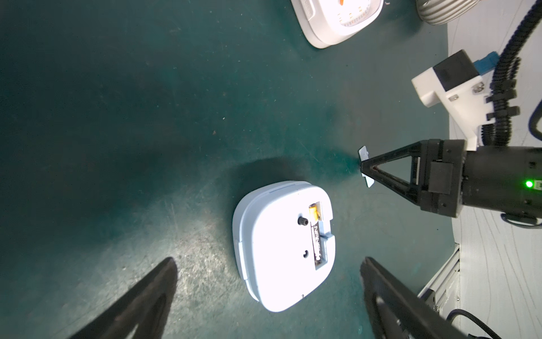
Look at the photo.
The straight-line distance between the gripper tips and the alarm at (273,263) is 2 inches.
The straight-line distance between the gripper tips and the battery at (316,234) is 3 inches.
